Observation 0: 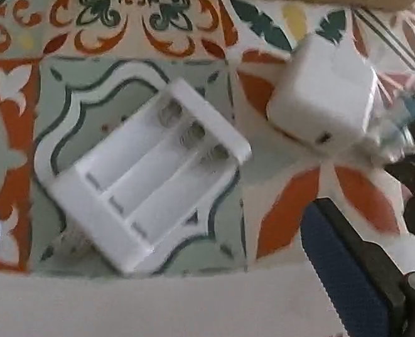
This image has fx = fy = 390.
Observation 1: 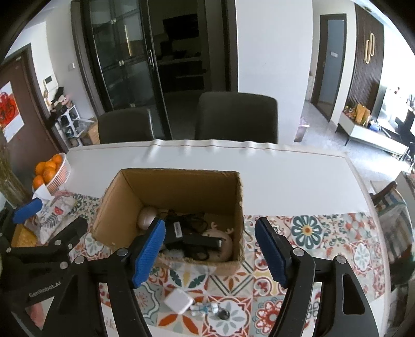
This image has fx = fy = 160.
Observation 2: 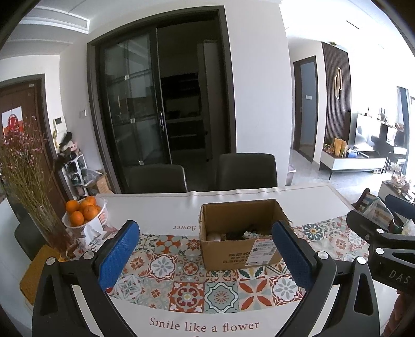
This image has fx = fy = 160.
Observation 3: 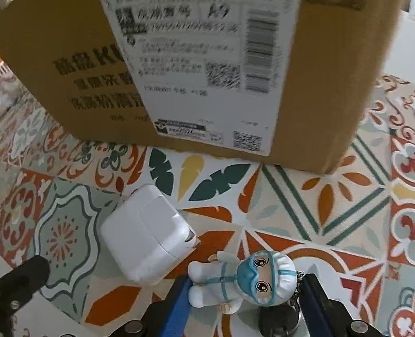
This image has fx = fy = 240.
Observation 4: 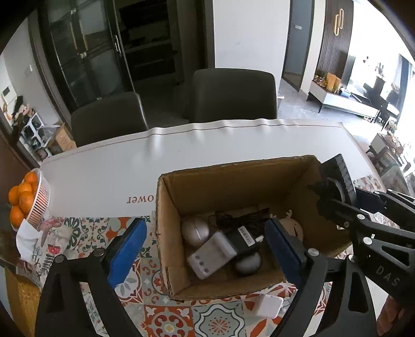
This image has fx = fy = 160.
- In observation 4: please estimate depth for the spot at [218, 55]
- Roughly 94.8 cm.
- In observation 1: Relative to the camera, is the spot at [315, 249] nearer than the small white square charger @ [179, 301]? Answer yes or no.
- No
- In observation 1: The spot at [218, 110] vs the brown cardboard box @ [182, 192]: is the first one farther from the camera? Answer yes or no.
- Yes
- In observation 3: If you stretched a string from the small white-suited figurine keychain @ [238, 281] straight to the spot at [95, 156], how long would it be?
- Somewhere around 16.8 cm.
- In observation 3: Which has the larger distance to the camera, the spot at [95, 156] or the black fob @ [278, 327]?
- The spot at [95, 156] is further.
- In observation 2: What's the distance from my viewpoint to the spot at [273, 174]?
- 93.7 cm from the camera.
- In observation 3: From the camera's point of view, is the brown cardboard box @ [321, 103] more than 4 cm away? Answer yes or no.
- Yes
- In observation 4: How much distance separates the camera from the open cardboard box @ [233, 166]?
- It's roughly 20.2 cm from the lens.
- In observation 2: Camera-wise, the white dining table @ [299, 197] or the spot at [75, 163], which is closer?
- That's the white dining table @ [299, 197].
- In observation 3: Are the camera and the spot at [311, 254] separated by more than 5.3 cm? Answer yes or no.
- Yes
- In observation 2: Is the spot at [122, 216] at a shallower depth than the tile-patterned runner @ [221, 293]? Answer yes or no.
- No
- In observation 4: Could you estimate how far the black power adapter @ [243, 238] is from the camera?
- 23.9 cm.
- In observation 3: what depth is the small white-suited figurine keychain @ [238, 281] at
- Depth: 9.3 cm.
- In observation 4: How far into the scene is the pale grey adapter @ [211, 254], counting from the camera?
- Maybe 22.5 cm.
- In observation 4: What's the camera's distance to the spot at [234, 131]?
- Somewhere near 47.2 cm.
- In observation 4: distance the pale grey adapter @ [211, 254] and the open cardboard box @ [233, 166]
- 13.8 cm or so.
